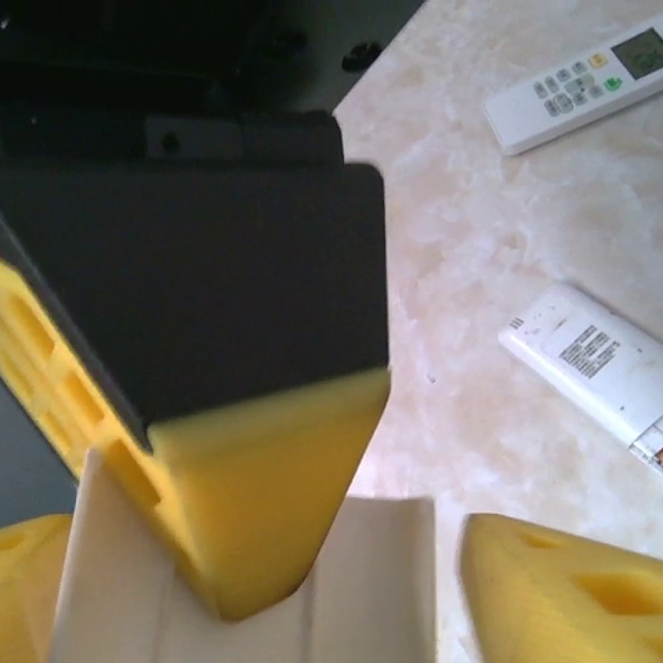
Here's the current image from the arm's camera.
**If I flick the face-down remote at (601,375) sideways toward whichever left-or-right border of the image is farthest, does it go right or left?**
left

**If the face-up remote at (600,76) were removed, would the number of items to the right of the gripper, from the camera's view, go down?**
yes

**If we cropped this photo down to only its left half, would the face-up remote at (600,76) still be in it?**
no

